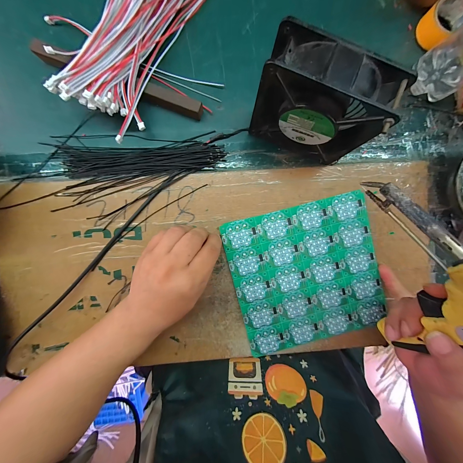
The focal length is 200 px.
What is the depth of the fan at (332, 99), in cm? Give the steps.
Opposite edges: (264, 64), (398, 122)
Real size ≈ 15.8 cm
Size in the image = √((398 − 264)² + (122 − 64)²) = 146 px
Distance from the camera = focal length × real size ÷ size in the image = 200 × 15.8 ÷ 146 = 21.6 cm
